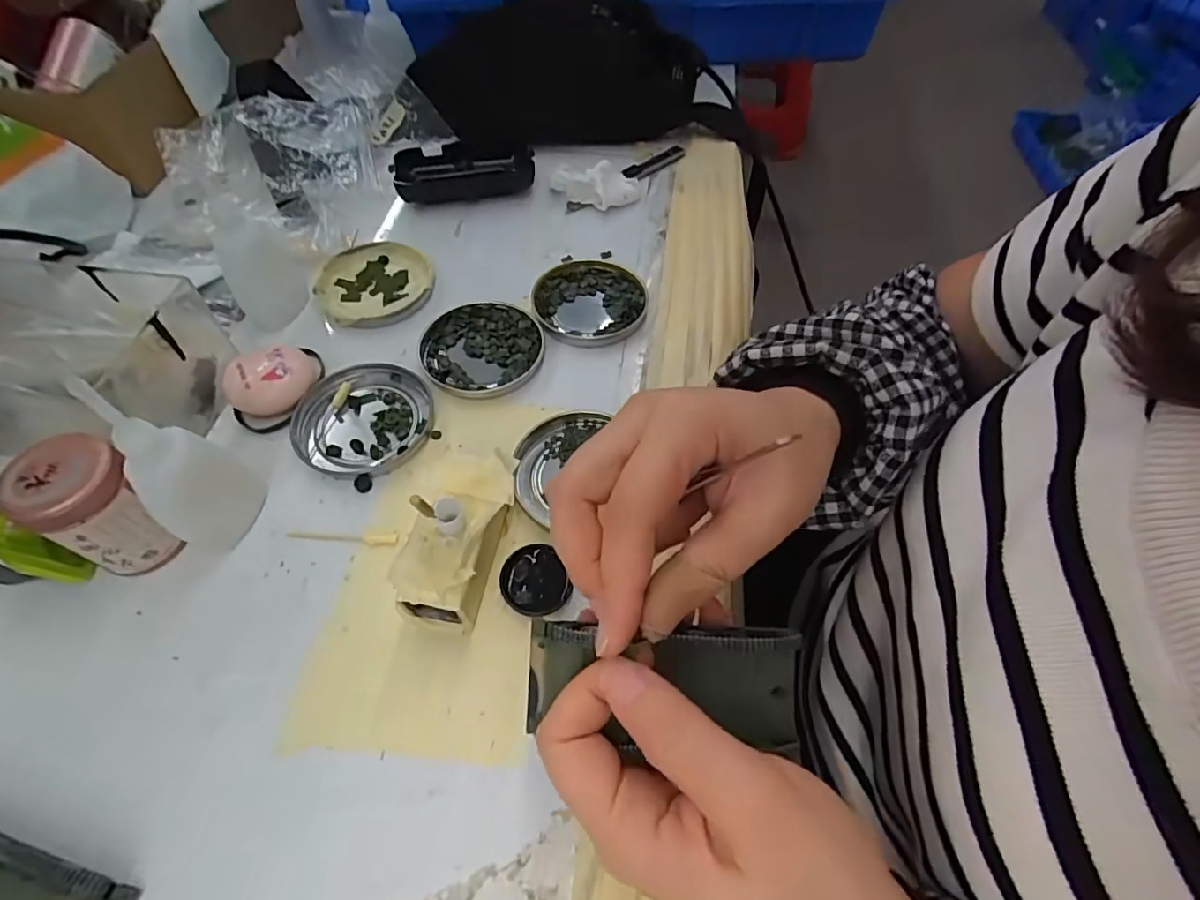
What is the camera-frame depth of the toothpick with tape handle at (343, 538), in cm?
29.5
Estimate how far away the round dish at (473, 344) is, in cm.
36.6
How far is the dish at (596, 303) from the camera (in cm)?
39.4
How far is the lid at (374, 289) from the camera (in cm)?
39.9
